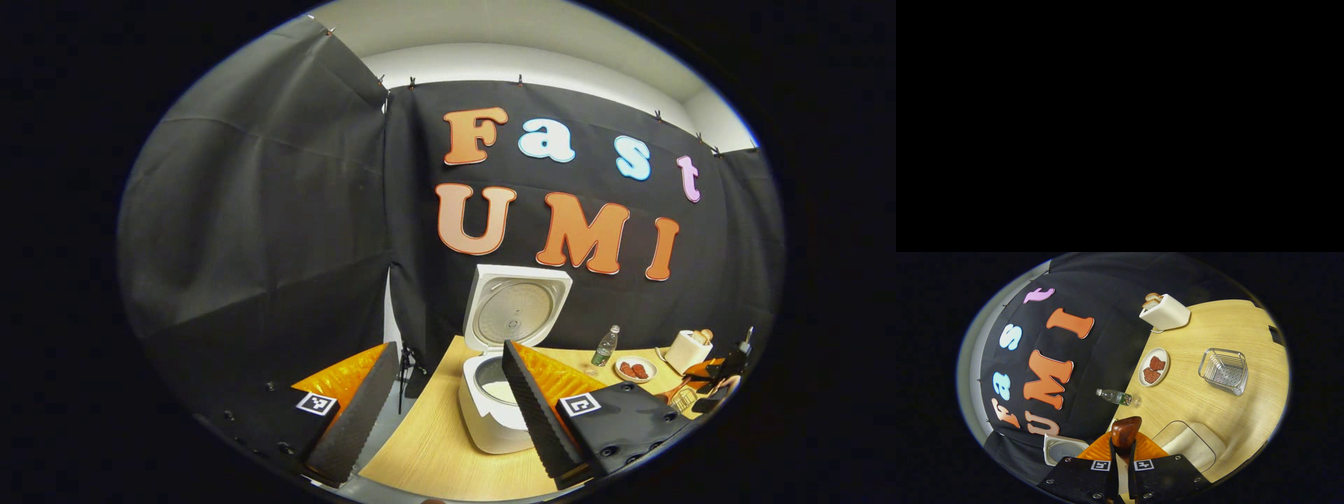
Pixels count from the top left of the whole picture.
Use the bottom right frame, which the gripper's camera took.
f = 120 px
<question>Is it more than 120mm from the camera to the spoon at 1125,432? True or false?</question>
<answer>False</answer>
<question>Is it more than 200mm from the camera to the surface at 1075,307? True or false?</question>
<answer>True</answer>
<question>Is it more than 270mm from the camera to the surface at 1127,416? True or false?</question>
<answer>True</answer>
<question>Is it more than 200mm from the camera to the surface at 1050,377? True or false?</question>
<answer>True</answer>
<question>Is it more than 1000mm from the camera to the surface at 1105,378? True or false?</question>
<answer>False</answer>
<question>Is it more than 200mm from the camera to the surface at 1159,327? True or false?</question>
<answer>True</answer>
